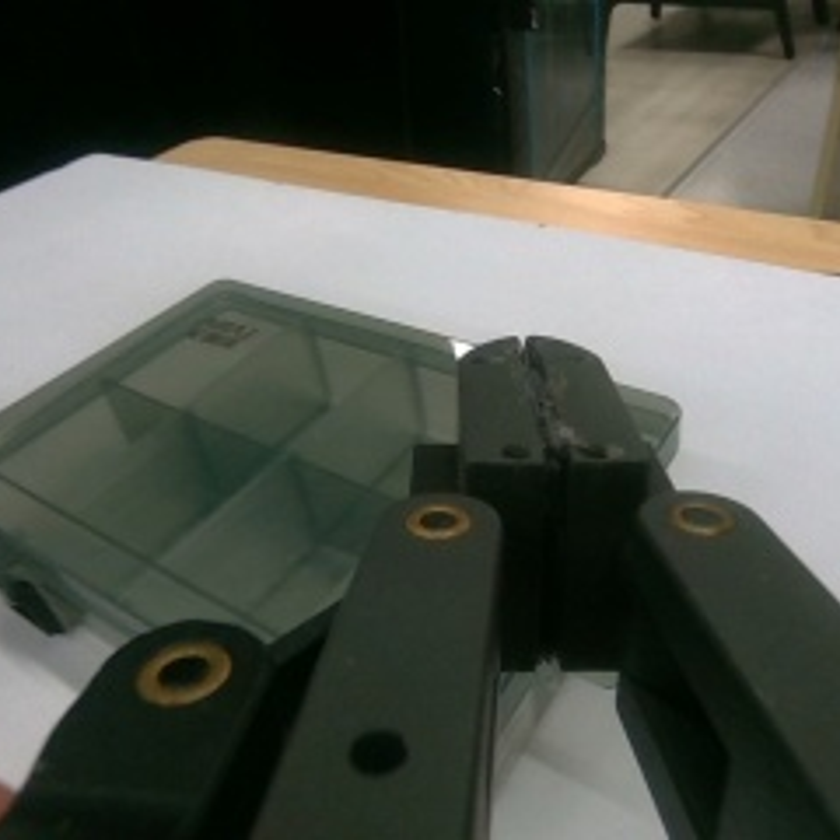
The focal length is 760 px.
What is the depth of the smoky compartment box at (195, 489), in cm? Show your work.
Real size ≈ 15.5 cm
Edge pixels: (12, 601), (446, 337)
Size in the image = √((446 - 12)² + (601 - 337)²) = 508 px
Distance = focal length × real size / size in the image = 760 × 15.5 / 508 = 23.2 cm
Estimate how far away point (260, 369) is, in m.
0.27
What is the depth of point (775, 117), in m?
2.44
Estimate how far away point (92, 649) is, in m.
0.23
